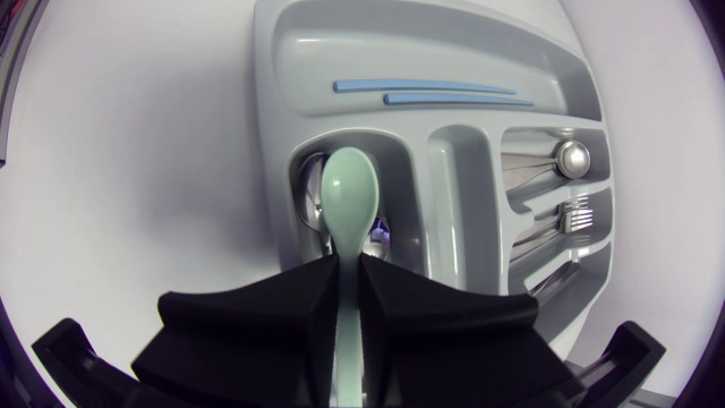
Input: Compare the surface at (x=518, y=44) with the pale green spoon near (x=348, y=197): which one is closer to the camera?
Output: pale green spoon near (x=348, y=197)
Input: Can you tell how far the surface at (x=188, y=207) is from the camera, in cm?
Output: 12.3
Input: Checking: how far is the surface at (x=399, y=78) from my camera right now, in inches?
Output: 6.3
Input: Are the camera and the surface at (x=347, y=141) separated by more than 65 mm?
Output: yes
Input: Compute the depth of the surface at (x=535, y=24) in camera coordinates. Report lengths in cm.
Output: 23.4
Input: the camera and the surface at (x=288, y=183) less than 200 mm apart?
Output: yes
